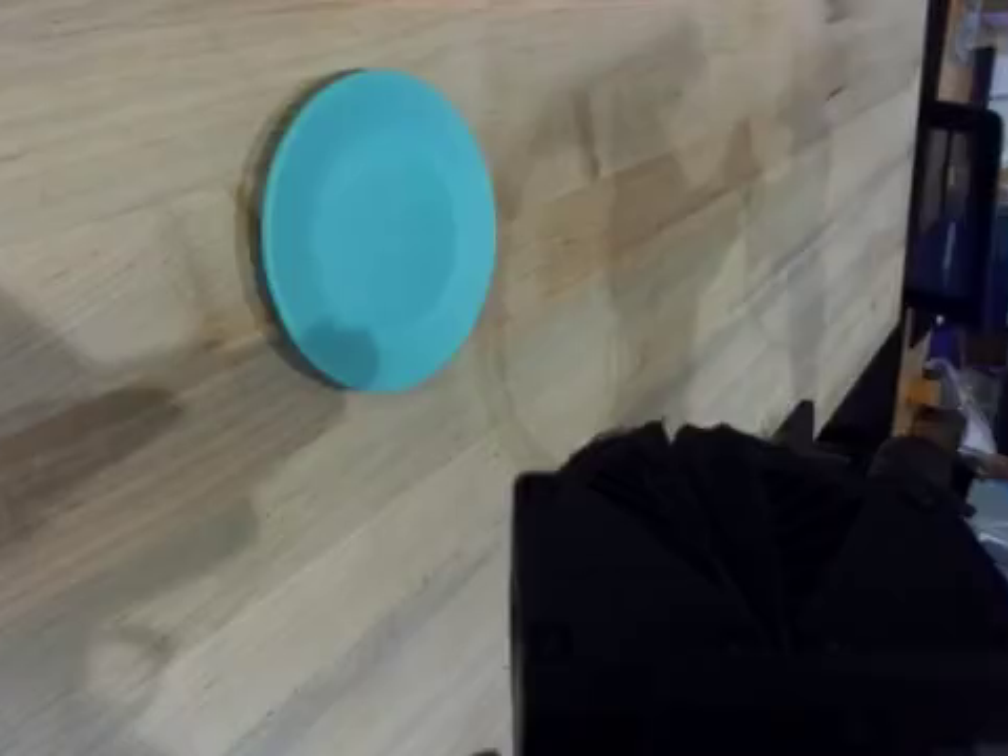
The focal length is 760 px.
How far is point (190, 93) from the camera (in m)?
0.221
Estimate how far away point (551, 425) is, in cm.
40.1
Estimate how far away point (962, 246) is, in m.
1.265
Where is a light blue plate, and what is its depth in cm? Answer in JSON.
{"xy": [379, 223], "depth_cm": 27.9}
